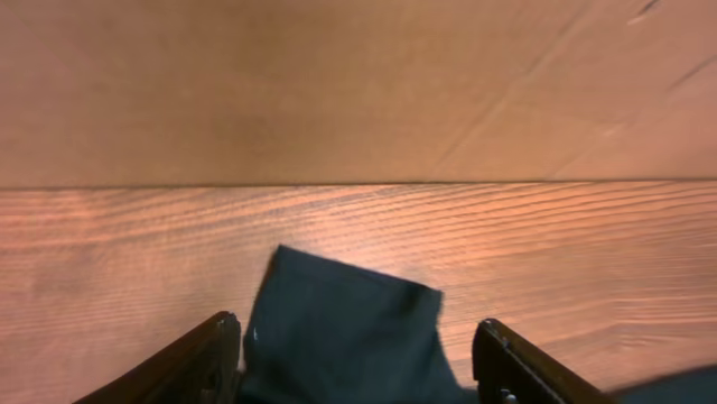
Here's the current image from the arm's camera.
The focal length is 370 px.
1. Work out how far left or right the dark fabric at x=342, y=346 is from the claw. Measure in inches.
0.5 in left.
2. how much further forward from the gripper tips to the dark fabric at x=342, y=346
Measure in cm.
13.7 cm.
